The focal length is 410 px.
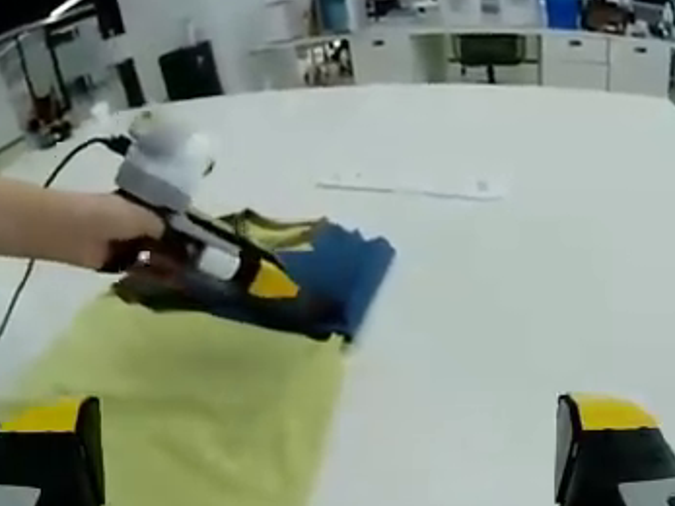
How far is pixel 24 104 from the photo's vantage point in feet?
14.555

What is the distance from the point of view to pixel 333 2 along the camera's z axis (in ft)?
7.290

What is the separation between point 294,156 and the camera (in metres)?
0.771

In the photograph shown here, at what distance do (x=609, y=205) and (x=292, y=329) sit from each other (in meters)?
0.439

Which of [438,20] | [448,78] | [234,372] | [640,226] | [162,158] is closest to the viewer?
[162,158]

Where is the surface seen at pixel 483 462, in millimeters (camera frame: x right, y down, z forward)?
(104, 152, 257)

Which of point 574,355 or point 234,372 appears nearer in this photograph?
point 574,355

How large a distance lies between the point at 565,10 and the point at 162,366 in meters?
2.527

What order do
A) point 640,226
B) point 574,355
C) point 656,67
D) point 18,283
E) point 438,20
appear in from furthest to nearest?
point 438,20, point 656,67, point 18,283, point 640,226, point 574,355

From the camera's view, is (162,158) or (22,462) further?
(162,158)

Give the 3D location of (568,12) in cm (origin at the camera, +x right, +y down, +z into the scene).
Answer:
(134.0, -133.8, 178.4)

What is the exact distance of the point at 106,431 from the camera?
318mm

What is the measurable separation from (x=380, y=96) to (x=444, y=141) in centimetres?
36.7

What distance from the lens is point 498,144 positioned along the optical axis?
0.670m

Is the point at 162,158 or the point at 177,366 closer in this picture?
the point at 162,158

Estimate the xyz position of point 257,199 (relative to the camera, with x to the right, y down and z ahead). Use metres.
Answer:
(-0.128, -0.085, 0.648)

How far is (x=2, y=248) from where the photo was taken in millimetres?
235

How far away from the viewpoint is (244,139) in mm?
915

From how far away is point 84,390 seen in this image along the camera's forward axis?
35.8 centimetres

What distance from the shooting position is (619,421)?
8.3cm

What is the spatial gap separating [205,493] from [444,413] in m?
0.194

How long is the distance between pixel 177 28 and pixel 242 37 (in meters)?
0.523

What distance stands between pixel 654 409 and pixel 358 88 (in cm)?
107.8
